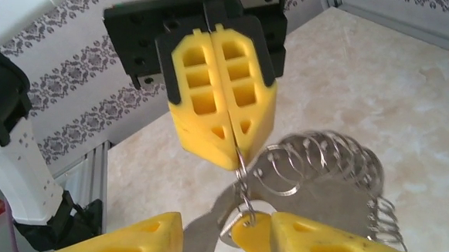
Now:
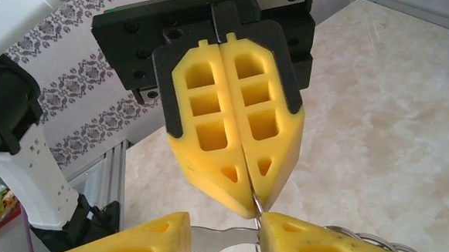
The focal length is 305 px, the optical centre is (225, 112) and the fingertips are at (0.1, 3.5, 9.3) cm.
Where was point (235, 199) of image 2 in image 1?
[222, 152]
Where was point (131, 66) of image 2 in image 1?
[133, 53]
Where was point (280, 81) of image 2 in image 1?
[258, 61]
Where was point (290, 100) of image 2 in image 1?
[265, 76]
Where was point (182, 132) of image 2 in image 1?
[180, 100]
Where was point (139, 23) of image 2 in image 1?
[143, 16]
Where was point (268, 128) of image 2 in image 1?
[248, 98]
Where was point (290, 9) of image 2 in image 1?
[267, 9]
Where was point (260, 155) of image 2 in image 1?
[242, 118]
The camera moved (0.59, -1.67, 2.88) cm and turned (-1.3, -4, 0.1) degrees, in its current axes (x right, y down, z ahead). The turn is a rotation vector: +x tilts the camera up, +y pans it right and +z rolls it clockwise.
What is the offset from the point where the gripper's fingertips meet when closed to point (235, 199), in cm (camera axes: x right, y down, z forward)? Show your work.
In image 1: (222, 152)
Lens distortion: small
With the camera's turn undone = (222, 152) rotated by (1.3, 4, -0.1) degrees = (243, 145)
Disparity in y = 145 − 199 = -54 px
Pixels from centre = 145 − 112 = 33 px
Depth = (focal length × move down − pixels from centre × move ahead) ÷ disparity = (305 × (-1.67) − 33 × 2.88) ÷ (-54) = (-509.35 − 95.04) ÷ (-54) = -604.39 ÷ (-54) = 11.2 cm
Right of the camera = (x − centre x) × depth ÷ focal length = (235 − 225) × 11.2 ÷ 305 = 0.4 cm
Down from the camera = (y − centre y) × depth ÷ focal length = (199 − 112) × 11.2 ÷ 305 = 3.2 cm
Offset = (right, down, depth) − fingertips = (0.4, 3.2, 11.2) − (0.1, 3.5, 9.3) = (0.3, -0.3, 1.9) cm
Between the fingers? no
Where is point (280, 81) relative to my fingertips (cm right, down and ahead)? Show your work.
In image 1: (258, 61)
Lens distortion: small
With the camera's turn undone = (258, 61) rotated by (1.3, 4, -0.1) degrees = (280, 53)
Disparity in y = 53 − 81 = -28 px
Pixels from centre = 53 − 112 = -59 px
Depth = (focal length × move down − pixels from centre × move ahead) ÷ disparity = (305 × (-1.67) − (-59) × 2.88) ÷ (-28) = (-509.35 − (-169.92)) ÷ (-28) = -339.43 ÷ (-28) = 12.1 cm
Right of the camera = (x − centre x) × depth ÷ focal length = (280 − 225) × 12.1 ÷ 305 = 2.2 cm
Down from the camera = (y − centre y) × depth ÷ focal length = (81 − 112) × 12.1 ÷ 305 = -1.2 cm
Offset = (right, down, depth) − fingertips = (2.2, -1.2, 12.1) − (0.1, 3.5, 9.3) = (2.1, -4.7, 2.8) cm
Between the fingers? no
